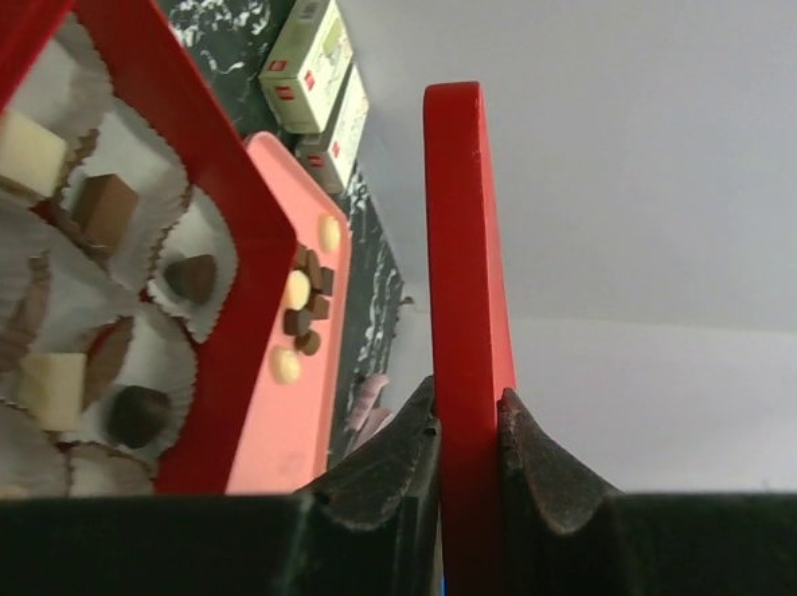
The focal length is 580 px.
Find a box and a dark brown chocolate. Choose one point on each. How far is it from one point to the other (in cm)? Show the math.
Box: at (311, 54), depth ≈ 45.4 cm
Dark brown chocolate: at (140, 410), depth ≈ 30.2 cm
Difference in the image plane ≈ 26.2 cm
Depth difference = 45.4 - 30.2 = 15.2 cm
Straight-line distance = sqrt(difference in the image plane^2 + depth difference^2) = sqrt(26.2^2 + 15.2^2) = 30.3 cm
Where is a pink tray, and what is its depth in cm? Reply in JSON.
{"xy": [282, 449], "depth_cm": 50.9}
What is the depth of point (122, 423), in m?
0.299
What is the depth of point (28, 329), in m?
0.234
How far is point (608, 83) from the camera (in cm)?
55.5
